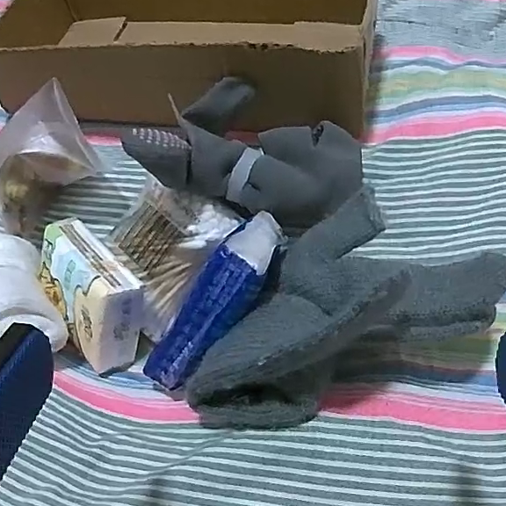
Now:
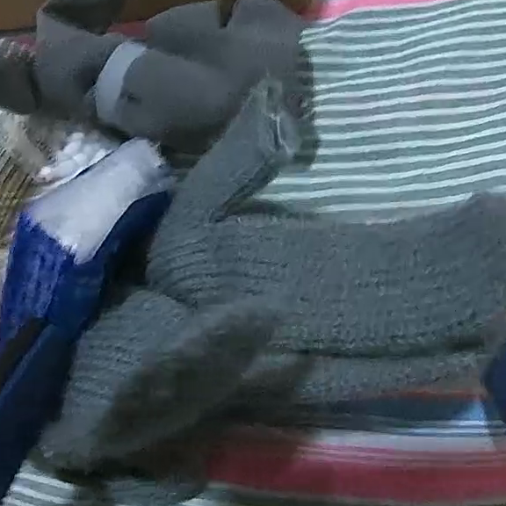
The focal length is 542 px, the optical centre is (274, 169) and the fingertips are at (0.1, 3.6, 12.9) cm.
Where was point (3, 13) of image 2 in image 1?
[127, 108]
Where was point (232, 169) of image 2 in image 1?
[348, 231]
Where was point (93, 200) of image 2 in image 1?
[257, 243]
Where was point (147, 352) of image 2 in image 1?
[297, 323]
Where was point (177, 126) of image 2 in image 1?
[280, 208]
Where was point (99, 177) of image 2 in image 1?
[255, 231]
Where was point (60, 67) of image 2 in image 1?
[209, 159]
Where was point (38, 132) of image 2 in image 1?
[182, 201]
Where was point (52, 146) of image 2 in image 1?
[193, 211]
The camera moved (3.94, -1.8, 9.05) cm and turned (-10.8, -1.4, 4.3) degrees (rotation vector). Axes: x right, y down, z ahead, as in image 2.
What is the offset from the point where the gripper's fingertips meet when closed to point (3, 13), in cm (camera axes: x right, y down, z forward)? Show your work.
In image 1: (127, 108)
Lens distortion: too large to triangulate
Estimated depth ≈ 22.5 cm
Right of the camera ≈ -12.7 cm
Down from the camera ≈ -7.3 cm
Offset = (right, down, depth) - fingertips = (-12.7, -7.3, 22.5) - (0.1, 3.6, 12.9) = (-12.8, -10.9, 9.6) cm
Is that point where the fingertips would close? no
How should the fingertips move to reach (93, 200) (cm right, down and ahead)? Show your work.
In image 1: (257, 243)
Lens distortion: small
Without the rotation = (257, 243) rotated by (10.8, 1.4, -4.3) degrees = (272, 141)
Shift in x = 272 - 93 = 179 px
Pixels from centre = 272 - 274 = -2 px
Depth = (focal length · move right - pixels from centre · move ahead) / shift = (542 · 3.94 - (-2) · 9.05) / 179 = (2135.48 - (-18.1)) / 179 = 2153.58 / 179 = 12.0 cm
Right of the camera ≈ -4.2 cm
Down from the camera ≈ 0.7 cm
Offset = (right, down, depth) - fingertips = (-4.2, 0.7, 12.0) - (0.1, 3.6, 12.9) = (-4.3, -2.9, -0.9) cm
Is that point where the fingertips would close? no
